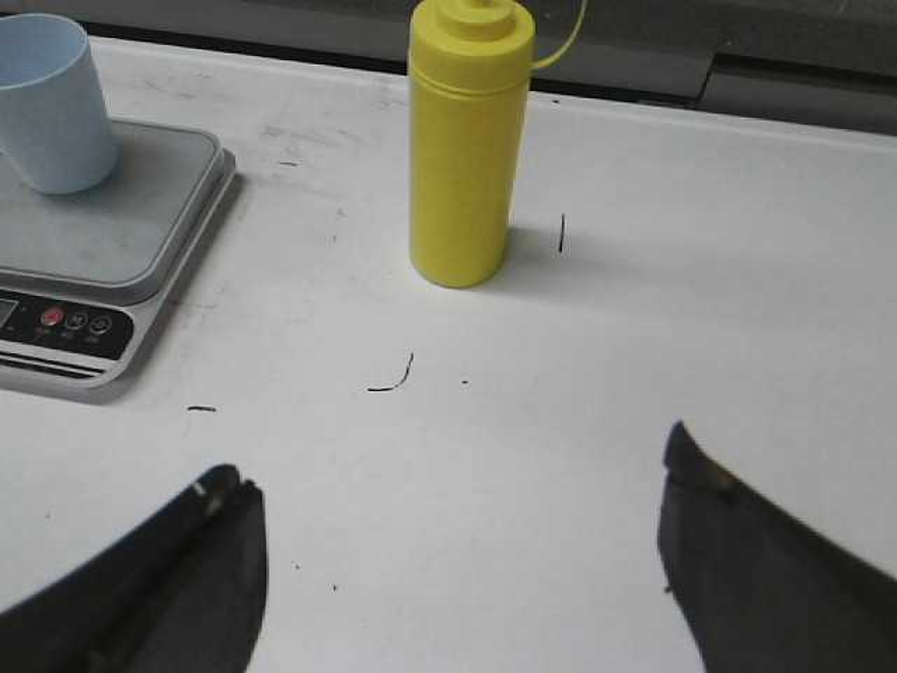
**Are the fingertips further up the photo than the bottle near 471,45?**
No.

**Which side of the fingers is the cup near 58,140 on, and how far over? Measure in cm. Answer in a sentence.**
Lining my fingers up with the cup near 58,140 takes a sideways move of 22.5 cm left.

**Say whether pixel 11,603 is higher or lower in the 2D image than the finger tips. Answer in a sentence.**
Pixel 11,603 is lower in the 2D image.

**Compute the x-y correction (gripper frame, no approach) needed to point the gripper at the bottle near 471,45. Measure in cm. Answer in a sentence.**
To line the gripper up with the bottle near 471,45 in its own frame, it should move 0.8 cm right and 7.7 cm up.

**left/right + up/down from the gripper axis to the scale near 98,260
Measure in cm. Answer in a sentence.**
To line the gripper up with the scale near 98,260 in its own frame, it should move 20.5 cm left and 3.8 cm down.

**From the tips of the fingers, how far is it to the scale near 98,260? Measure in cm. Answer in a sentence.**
The scale sits 35.7 cm from the gripper's fingertips.

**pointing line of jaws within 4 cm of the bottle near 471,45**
No.

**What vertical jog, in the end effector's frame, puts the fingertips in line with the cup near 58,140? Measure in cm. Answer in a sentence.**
The tool-frame vertical offset from the gripper line to the cup near 58,140 comes out to 2.7 cm up.

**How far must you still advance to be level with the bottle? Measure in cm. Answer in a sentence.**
The approach-axis offset between the TCP and the bottle is 25.0 cm.

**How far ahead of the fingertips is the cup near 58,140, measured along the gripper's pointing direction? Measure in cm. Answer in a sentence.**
Counting only the direction the gripper points, the cup near 58,140 is ahead of the jaw tips by 30.8 cm.

